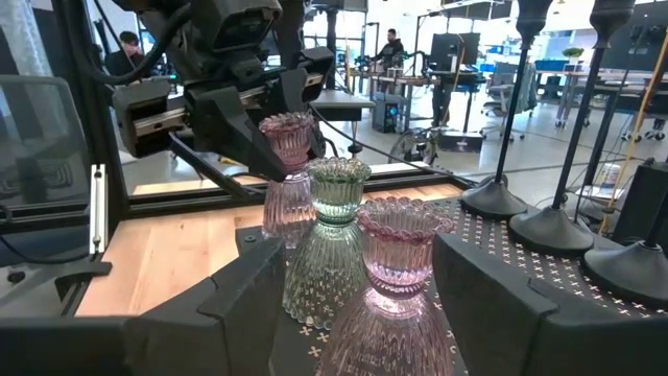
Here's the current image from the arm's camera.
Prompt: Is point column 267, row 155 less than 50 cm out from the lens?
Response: Yes

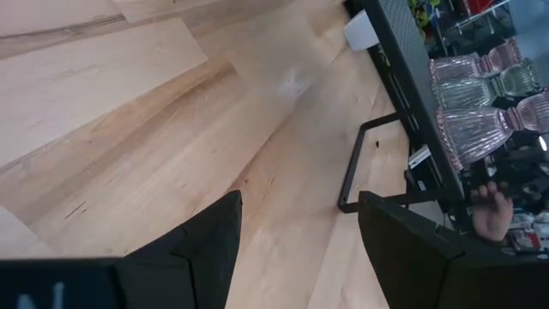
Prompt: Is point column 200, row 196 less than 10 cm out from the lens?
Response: No

